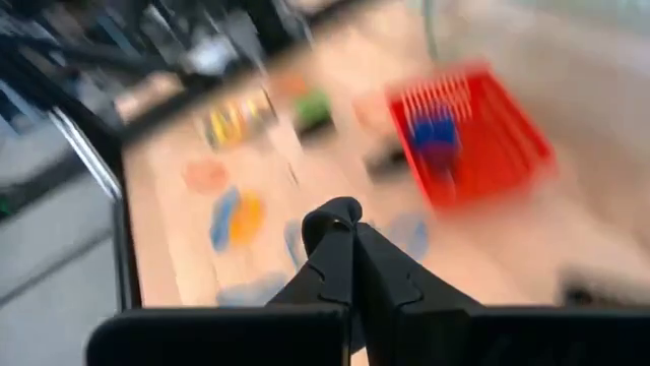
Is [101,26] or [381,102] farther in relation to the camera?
[101,26]

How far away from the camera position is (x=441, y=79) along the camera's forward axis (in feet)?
1.204

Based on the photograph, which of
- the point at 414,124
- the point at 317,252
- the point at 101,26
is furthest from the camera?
the point at 101,26

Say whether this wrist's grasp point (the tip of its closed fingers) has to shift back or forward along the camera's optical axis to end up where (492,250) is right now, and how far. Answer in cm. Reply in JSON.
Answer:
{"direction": "forward", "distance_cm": 18.7}

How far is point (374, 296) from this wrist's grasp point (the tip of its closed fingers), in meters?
0.034

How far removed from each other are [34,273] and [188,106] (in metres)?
1.848

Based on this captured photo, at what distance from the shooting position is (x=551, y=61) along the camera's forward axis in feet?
1.323

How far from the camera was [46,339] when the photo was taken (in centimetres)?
145.4

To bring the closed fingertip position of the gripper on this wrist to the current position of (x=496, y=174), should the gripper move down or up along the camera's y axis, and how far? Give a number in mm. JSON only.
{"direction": "up", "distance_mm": 25}

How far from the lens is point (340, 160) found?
41.7cm

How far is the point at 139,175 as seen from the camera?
21.12 inches

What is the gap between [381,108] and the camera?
44.8 cm

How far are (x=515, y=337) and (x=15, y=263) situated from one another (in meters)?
2.571

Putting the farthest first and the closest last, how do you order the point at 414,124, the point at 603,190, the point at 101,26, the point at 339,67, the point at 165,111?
1. the point at 101,26
2. the point at 165,111
3. the point at 339,67
4. the point at 414,124
5. the point at 603,190

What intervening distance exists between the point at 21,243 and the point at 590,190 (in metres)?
2.660

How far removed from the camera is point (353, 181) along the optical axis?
0.391 m

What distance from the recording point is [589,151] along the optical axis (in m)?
0.321

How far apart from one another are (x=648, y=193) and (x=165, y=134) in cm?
64.5

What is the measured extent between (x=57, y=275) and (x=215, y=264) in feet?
6.058

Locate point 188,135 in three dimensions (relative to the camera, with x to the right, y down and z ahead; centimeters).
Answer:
(-22.9, -7.7, 55.8)

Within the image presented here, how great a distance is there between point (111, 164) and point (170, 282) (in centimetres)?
28.4

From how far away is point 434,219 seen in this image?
33.1 cm

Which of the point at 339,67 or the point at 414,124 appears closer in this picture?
the point at 414,124

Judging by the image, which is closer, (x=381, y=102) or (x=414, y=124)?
(x=414, y=124)

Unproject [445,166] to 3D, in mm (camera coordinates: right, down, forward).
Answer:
(131, -16, 355)

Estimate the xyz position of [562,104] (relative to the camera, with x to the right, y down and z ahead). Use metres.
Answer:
(0.265, -0.085, 0.363)

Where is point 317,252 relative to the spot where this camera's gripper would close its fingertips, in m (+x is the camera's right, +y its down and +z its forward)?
(-0.012, -0.001, -0.028)
